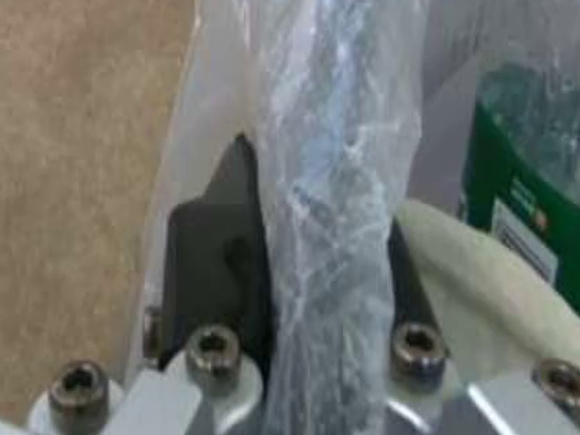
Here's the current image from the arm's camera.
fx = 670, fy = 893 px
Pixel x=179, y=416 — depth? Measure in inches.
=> approximately 3.1 in
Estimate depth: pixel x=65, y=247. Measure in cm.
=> approximately 51.6 cm
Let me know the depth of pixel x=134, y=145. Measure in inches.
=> approximately 23.6 in
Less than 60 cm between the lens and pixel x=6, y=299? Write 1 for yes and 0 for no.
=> 1
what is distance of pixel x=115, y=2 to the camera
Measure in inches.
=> approximately 26.9 in
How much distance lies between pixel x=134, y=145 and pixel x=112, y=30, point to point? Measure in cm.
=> approximately 11.6 cm
